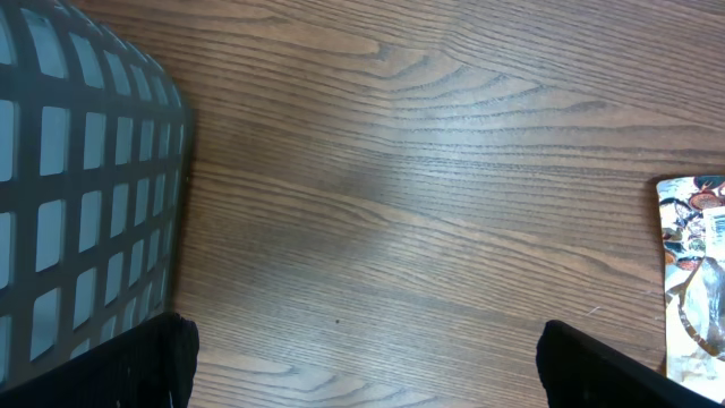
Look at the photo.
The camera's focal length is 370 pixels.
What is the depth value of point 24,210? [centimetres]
approximately 12.2 centimetres
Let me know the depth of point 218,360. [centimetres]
approximately 32.9 centimetres
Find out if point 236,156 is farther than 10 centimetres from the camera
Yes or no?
yes
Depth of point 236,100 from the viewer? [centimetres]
approximately 29.0 centimetres
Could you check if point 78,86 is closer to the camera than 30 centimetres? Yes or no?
yes
